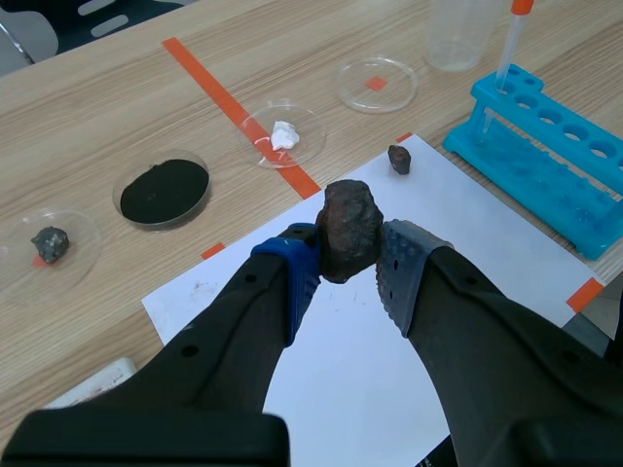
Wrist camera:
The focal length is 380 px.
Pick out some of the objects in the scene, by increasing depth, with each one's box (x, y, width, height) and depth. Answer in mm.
white plastic object: [45, 358, 91, 51], 252 mm
white paper sheet: [142, 136, 452, 331], 256 mm
plastic pipette: [479, 0, 54, 141], 258 mm
gray rock: [31, 227, 39, 37], 308 mm
blue test tube rack: [444, 64, 179, 196], 308 mm
clear petri dish: [0, 208, 101, 96], 310 mm
clear petri dish: [112, 149, 98, 83], 341 mm
black powder: [120, 160, 89, 64], 351 mm
white chunk: [271, 121, 29, 30], 367 mm
clear petri dish: [237, 99, 89, 69], 385 mm
clear plastic cup: [426, 0, 84, 71], 394 mm
clear petri dish: [337, 56, 81, 57], 423 mm

